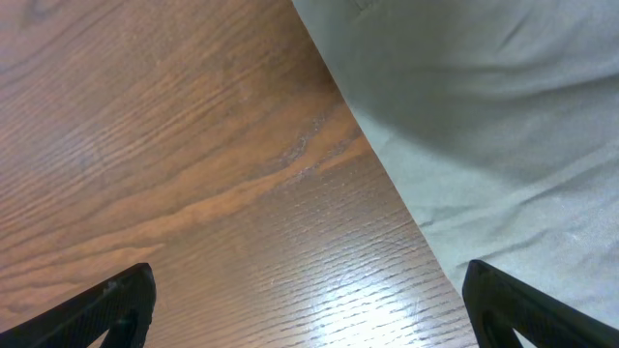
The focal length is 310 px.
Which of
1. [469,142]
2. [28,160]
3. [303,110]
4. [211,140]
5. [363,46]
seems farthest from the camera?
[28,160]

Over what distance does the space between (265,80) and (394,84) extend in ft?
0.29

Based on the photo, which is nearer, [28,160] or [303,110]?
[303,110]

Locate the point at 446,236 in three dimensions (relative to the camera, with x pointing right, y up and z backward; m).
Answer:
(0.080, -0.036, -0.179)

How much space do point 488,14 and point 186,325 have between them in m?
0.29

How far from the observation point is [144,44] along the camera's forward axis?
24.7 centimetres

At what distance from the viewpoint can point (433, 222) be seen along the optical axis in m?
0.18

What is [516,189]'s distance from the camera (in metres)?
0.16

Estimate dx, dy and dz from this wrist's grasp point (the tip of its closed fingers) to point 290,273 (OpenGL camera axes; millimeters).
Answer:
(-11, -35, -123)

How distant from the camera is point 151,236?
0.25 metres

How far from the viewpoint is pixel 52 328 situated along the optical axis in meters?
0.06

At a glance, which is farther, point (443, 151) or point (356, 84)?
point (356, 84)

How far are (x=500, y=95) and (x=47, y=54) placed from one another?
358mm

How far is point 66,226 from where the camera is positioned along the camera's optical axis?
0.927 feet

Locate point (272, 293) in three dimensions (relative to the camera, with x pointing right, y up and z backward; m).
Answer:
(-0.025, -0.086, -0.223)

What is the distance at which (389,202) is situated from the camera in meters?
0.20

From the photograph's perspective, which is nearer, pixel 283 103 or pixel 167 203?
pixel 283 103

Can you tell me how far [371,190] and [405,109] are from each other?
0.176 feet

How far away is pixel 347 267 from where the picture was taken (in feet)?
0.68

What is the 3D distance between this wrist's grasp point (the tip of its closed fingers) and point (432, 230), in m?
0.11

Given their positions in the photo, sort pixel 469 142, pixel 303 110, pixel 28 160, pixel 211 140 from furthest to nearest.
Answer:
pixel 28 160 → pixel 211 140 → pixel 303 110 → pixel 469 142

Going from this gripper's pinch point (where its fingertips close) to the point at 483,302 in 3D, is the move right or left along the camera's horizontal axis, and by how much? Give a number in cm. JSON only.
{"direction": "right", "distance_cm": 4.8}

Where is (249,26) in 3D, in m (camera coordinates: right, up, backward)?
(-0.040, 0.102, -0.219)

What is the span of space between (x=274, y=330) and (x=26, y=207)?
10.52 inches

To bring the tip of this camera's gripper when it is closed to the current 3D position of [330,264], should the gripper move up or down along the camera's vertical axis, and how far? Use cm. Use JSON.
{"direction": "down", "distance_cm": 2.6}

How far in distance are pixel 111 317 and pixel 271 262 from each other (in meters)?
0.15

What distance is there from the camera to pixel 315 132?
0.21 meters
